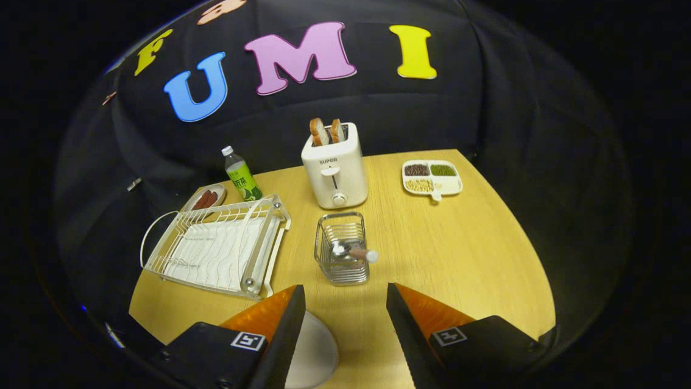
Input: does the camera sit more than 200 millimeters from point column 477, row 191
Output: Yes.
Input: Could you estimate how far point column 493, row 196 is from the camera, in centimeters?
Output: About 41.5 centimeters.
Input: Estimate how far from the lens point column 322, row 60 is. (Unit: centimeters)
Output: 52.8 centimeters, roughly.
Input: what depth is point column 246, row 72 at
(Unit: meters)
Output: 0.516 meters or so.
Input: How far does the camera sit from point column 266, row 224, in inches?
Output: It's roughly 14.8 inches from the lens.
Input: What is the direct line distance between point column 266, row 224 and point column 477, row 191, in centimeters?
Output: Around 51.6 centimeters, point to point.
